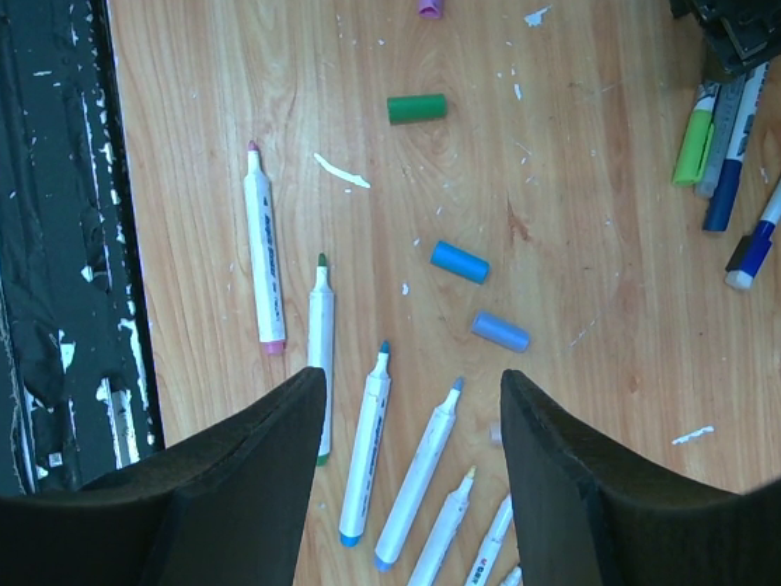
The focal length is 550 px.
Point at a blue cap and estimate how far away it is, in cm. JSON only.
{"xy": [453, 260], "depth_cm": 29.0}
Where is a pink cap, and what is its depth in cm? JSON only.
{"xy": [436, 4], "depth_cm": 28.7}
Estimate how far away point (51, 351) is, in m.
0.282
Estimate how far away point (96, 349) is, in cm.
28.5
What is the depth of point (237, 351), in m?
0.292
